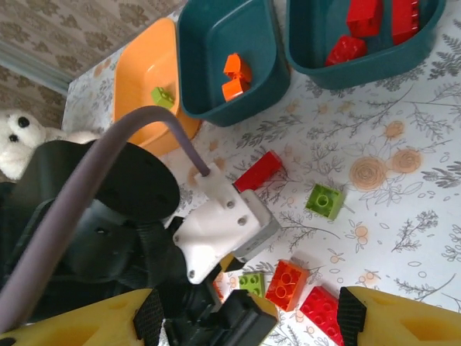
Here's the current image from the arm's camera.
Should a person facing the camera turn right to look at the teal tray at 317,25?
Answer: no
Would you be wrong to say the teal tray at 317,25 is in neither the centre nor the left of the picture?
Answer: no
